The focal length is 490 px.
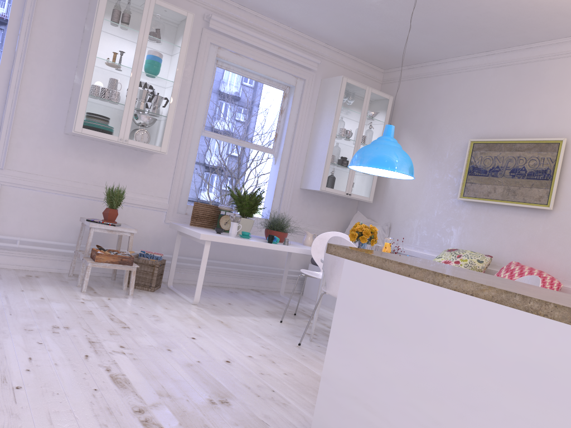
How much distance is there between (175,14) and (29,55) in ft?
4.21

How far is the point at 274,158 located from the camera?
5774 millimetres

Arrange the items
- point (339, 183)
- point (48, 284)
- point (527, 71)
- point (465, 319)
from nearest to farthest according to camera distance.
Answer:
point (465, 319)
point (48, 284)
point (527, 71)
point (339, 183)

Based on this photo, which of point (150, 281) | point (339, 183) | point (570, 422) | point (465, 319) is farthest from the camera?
point (339, 183)

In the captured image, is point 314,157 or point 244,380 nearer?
point 244,380

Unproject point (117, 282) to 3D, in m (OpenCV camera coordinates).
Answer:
(-1.54, 0.63, 4.53)

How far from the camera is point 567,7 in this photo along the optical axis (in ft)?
12.7

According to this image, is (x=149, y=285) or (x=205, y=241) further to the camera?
(x=149, y=285)

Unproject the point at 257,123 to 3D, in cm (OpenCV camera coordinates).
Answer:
(-32, -102, 561)

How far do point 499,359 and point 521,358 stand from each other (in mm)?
69

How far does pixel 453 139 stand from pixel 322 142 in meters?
1.41

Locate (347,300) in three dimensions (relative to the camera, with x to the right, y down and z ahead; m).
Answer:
(0.25, 0.35, 2.02)

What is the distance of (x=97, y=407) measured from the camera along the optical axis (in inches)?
80.3

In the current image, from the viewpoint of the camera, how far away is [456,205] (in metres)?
5.14

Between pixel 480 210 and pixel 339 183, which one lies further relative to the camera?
pixel 339 183

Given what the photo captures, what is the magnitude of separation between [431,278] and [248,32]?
411cm

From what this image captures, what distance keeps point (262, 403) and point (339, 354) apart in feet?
2.08

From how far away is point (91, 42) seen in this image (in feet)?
13.3

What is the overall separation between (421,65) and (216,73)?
2.39m

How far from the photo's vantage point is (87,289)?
13.2 feet

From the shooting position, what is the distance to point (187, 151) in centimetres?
503

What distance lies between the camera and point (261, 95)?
5.59m

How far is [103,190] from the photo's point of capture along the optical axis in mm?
4625
